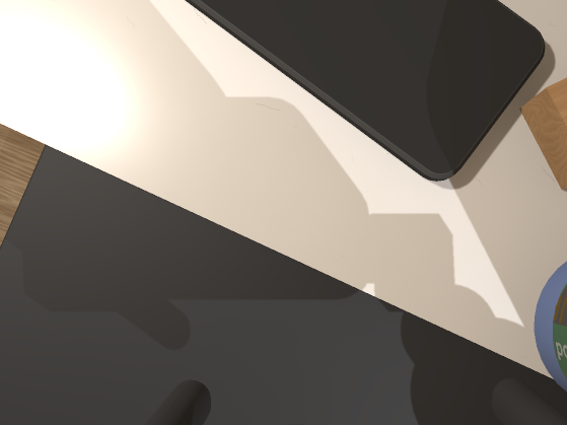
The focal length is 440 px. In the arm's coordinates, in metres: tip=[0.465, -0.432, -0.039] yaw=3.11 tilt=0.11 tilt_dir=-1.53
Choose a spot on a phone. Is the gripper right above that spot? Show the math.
Phone: at (397, 66)
Spot straight below the gripper: (346, 372)
Gap right in the picture: about 0.021 m
Gap up in the picture: about 0.128 m
Picture right, in the arm's axes = (cos(yaw), sin(yaw)) = (cos(3.11), sin(3.11)) = (-1.000, 0.032)
Picture up, in the arm's axes = (-sin(yaw), cos(yaw)) = (-0.032, -1.000)
Move = gap right * picture right + gap up * picture up = 0.021 * (-1.000, 0.032) + 0.128 * (-0.032, -1.000) = (-0.025, -0.127) m
Target = tip + move = (0.465, -0.432) + (-0.025, -0.127) = (0.440, -0.559) m
Length of the move = sqrt((-0.025)^2 + (-0.127)^2) = 0.129 m
Lined up (within 0.02 m)? 0.129 >= 0.02, so no
